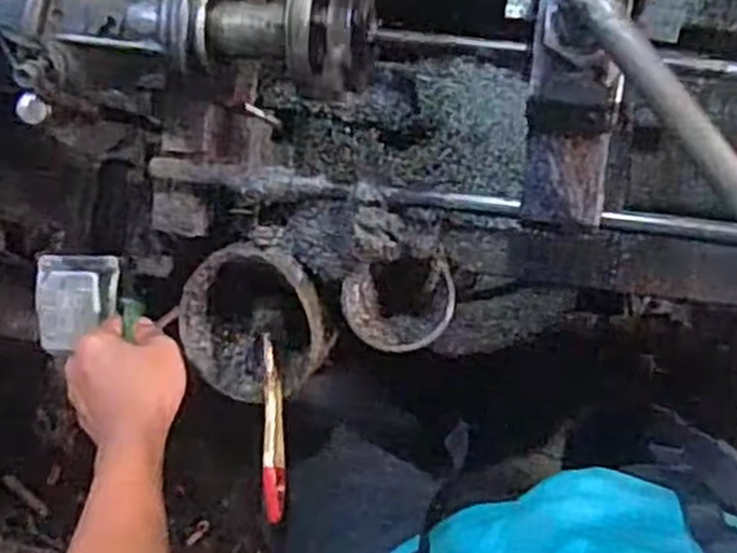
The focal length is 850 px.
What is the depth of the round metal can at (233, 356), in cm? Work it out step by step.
Edges: (251, 241), (251, 404)
Physical size parallel to the image plane: about 13.5 cm
Apparent size = 404 - 241 = 163 px
Depth = focal length * physical size / apparent size = 850 * 13.5 / 163 = 70.4 cm
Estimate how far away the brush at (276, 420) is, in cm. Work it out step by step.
Edges: (271, 338), (270, 526)
Physical size parallel to the image plane: about 14.8 cm
Apparent size = sqrt((271 - 270)^2 + (526 - 338)^2) = 188 px
Depth = focal length * physical size / apparent size = 850 * 14.8 / 188 = 66.9 cm
